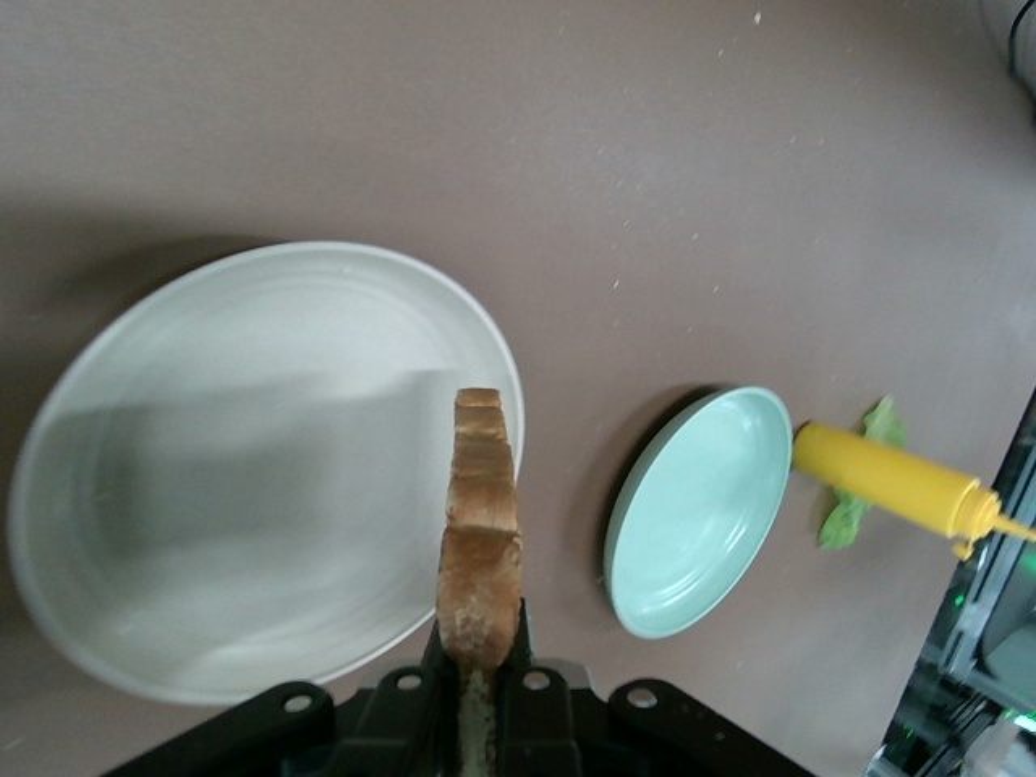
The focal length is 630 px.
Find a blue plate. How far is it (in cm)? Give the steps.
Position in the image: (703, 492)
Opposite edges: (633, 633), (756, 387)
Apparent size = √((756 − 633)² + (633 − 387)²) = 275 px
True size ≈ 20.4 cm
Depth = focal length × true size ÷ apparent size = 630 × 20.4 ÷ 275 = 46.7 cm
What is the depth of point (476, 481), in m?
0.158
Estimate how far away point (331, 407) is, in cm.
27.4
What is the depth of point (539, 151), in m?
0.309
